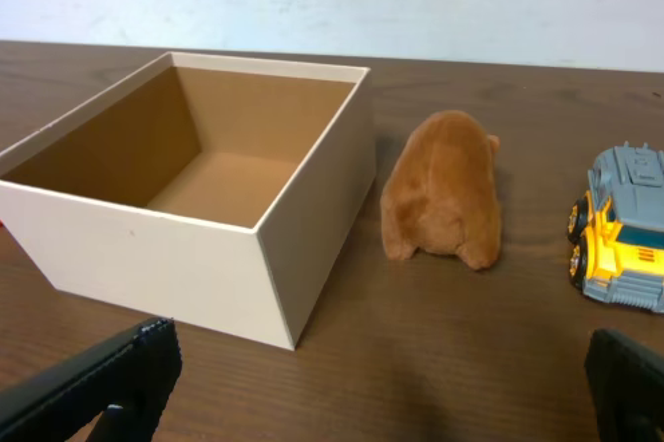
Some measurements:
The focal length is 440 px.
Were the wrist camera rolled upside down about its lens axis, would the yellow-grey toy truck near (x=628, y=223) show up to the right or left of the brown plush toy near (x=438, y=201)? left
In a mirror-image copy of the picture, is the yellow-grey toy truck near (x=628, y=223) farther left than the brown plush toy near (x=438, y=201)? yes
